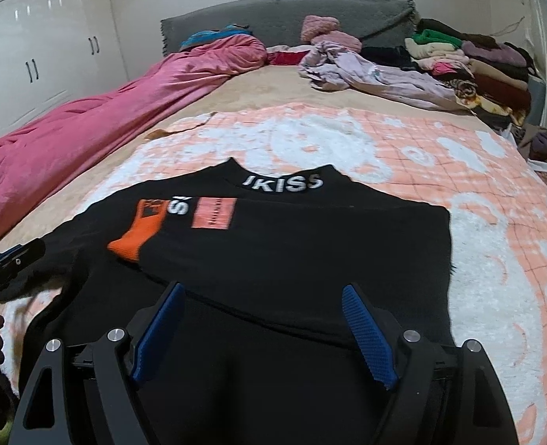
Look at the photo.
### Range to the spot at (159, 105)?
Estimated at 66.3 cm.

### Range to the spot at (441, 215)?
Estimated at 21.2 cm.

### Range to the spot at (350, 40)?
Estimated at 118.7 cm.

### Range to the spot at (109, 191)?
Estimated at 35.6 cm.

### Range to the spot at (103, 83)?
Estimated at 177.7 cm.

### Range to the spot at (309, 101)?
Estimated at 61.8 cm.

